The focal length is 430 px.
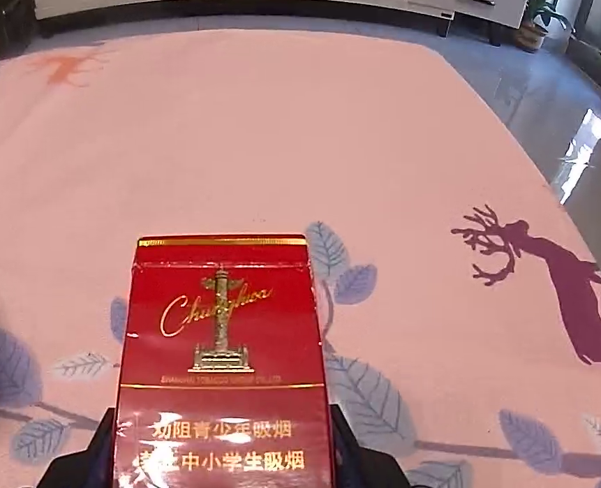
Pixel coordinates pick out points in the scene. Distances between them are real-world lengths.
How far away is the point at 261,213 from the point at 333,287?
0.05 metres

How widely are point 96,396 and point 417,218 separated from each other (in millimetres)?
152

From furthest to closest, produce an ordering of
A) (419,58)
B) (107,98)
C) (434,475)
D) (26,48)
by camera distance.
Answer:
(26,48)
(419,58)
(107,98)
(434,475)

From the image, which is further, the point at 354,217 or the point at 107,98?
the point at 107,98

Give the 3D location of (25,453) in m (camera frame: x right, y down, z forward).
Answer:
(-0.084, 0.063, 0.101)

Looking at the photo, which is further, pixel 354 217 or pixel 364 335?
pixel 354 217

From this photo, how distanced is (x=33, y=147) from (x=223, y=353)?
17.5 cm

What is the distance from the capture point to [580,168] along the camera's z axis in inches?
44.91

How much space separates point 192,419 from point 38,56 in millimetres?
331

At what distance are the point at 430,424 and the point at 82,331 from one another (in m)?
0.12

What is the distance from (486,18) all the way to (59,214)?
2055mm

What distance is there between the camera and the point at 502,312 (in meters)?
0.16

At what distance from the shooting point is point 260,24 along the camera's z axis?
4.834 feet

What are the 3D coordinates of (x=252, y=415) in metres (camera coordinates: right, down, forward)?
(-0.011, 0.043, 0.101)

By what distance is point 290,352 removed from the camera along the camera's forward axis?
114mm

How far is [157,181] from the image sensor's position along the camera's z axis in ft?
0.62

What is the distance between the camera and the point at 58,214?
0.551 ft

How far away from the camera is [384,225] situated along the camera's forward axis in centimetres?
18.6

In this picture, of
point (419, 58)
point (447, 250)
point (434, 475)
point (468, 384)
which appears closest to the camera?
point (434, 475)

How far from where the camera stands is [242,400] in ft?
0.34

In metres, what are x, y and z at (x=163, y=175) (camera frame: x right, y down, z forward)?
(-0.062, -0.033, 0.191)

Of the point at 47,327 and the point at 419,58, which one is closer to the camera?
the point at 47,327

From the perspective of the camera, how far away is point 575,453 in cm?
12.6
